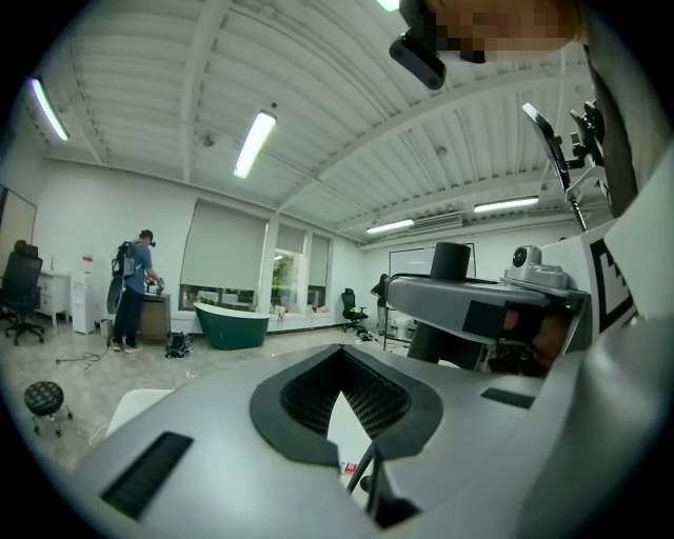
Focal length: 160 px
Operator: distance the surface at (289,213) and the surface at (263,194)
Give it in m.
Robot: Around 0.69 m, point to point.
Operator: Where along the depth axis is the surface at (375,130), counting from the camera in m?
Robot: Approximately 1.43 m.
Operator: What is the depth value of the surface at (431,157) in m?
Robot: It's about 1.73 m away.
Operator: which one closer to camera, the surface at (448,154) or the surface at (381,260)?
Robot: The surface at (448,154), it seems.
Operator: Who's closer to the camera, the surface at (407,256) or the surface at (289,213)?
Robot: The surface at (407,256), by the look of it.
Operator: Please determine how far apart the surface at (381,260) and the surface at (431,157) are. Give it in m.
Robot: My estimate is 3.50 m.
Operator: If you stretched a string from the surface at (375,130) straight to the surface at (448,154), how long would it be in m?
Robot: 1.05 m
